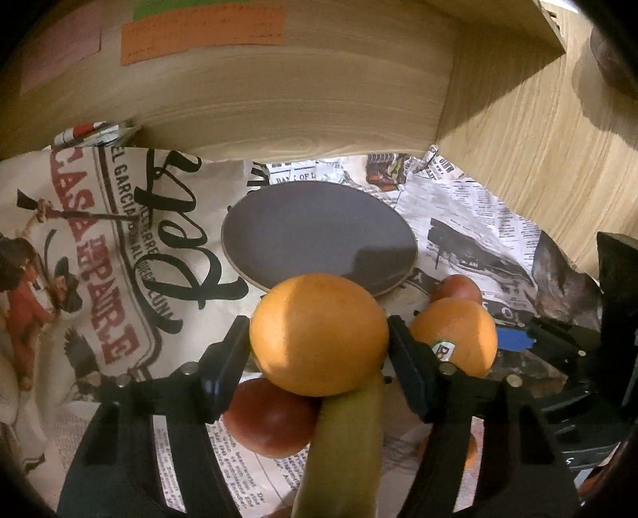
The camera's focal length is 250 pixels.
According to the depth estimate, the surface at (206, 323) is 17 cm from the camera.
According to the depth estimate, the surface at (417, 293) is 21 cm from the camera.
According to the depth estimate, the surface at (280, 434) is 9 cm from the camera.
